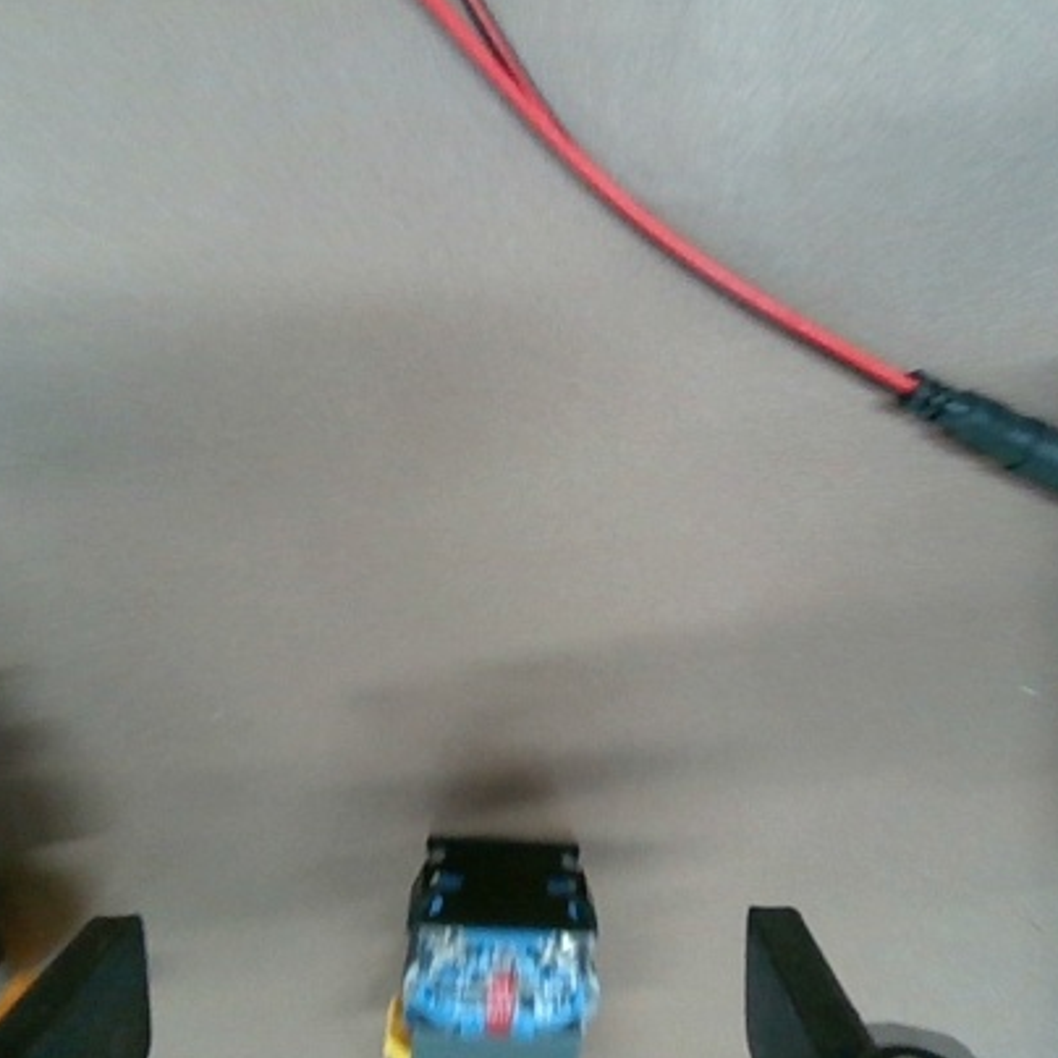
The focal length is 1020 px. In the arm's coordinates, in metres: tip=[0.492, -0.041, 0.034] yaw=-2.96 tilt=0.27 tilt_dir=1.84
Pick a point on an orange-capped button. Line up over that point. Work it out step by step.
Orange-capped button: pixel (493, 972)
Going straight down, the gripper lands at: (459, 777)
Error right in the image ≈ 0.007 m
Error up in the image ≈ -0.025 m
Image right, in the arm's axes = (cos(yaw), sin(yaw)) = (cos(-2.96), sin(-2.96)) = (-0.984, -0.181)
Image up, in the arm's axes = (-sin(yaw), cos(yaw)) = (0.181, -0.984)
Move = error right × image right + error up × image up = 0.007 × (-0.984, -0.181) + (-0.025) × (0.181, -0.984) = (-0.011, 0.023) m
Target = tip + move = (0.492, -0.041) + (-0.011, 0.023) = (0.481, -0.018) m
Length of the move = √((-0.011)² + 0.023²) = 0.025 m
Lined up to begin with (within 0.02 m)? 0.025 ≥ 0.02, so no
